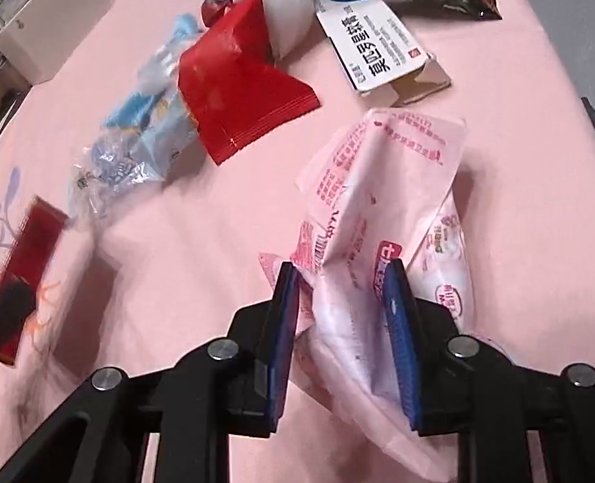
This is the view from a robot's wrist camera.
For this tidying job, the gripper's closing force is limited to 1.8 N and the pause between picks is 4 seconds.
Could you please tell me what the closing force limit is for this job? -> The closing force limit is 1.8 N.
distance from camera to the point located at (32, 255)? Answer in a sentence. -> It's about 0.174 m away.
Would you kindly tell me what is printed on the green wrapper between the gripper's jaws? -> The wrapper is pink, not green.
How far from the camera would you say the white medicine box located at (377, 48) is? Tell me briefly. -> Around 0.183 m.
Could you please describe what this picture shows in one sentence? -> A black two-jawed gripper with blue inner pads is positioned around a crumpled pink plastic wrapper on a pale pink surface, with other packaging scattered nearby.
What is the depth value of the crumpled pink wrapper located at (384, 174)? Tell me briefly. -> Maybe 0.127 m.
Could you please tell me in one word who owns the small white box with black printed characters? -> Unknown
